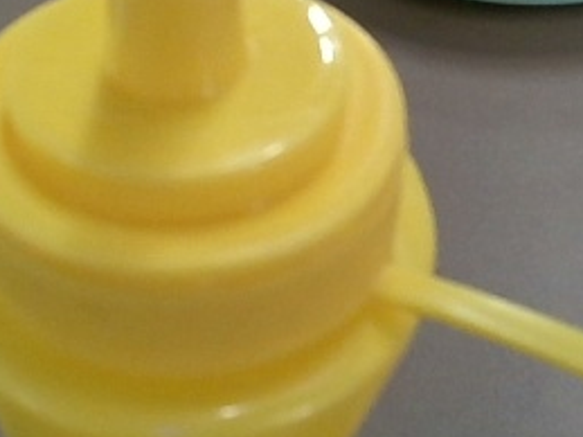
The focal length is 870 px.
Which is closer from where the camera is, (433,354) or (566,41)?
(433,354)

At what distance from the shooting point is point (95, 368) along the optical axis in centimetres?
7.5

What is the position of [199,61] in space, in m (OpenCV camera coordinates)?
(-0.007, -0.013, 0.070)

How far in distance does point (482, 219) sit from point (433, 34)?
87 mm

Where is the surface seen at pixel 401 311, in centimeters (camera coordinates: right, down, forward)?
(1.1, 0.9, 8.5)

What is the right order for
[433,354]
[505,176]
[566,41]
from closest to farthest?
1. [433,354]
2. [505,176]
3. [566,41]

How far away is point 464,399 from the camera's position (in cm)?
22.2

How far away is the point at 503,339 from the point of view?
22.4 centimetres

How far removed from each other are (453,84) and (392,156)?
22.8 centimetres

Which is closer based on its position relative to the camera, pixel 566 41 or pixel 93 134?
pixel 93 134

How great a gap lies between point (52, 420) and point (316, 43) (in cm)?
3.9

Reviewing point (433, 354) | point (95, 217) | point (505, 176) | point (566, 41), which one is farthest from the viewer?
point (566, 41)

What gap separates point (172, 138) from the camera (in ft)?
0.225

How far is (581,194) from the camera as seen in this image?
25.7 centimetres

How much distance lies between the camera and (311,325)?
7.6 cm

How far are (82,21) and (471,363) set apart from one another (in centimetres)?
17.3

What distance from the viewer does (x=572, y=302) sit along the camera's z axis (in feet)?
0.771

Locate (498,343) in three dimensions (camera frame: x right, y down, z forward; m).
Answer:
(0.053, 0.032, 0.226)

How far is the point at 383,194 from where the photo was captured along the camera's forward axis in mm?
75

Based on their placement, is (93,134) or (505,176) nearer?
(93,134)

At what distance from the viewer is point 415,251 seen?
0.292ft

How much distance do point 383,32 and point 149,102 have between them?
0.844 ft
